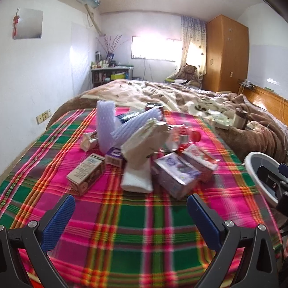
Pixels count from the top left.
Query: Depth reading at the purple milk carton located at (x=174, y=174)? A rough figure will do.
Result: Roughly 198 millimetres.
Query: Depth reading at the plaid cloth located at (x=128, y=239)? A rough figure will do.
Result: Roughly 138 millimetres.
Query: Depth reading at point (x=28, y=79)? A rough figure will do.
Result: Roughly 816 millimetres.
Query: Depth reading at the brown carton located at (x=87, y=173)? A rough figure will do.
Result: Roughly 195 millimetres.
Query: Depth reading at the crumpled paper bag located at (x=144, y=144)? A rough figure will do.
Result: Roughly 217 millimetres.
